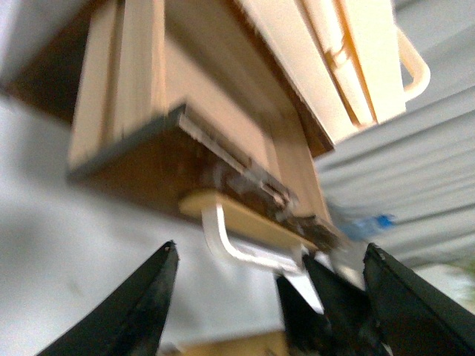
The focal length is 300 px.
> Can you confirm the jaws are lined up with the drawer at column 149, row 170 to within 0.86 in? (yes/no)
no
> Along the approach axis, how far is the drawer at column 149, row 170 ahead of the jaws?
That'd be 4.3 cm.
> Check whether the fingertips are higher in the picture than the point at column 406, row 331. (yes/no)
Yes.
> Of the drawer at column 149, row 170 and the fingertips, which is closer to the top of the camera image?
The drawer at column 149, row 170 is closer to the top edge than the fingertips.
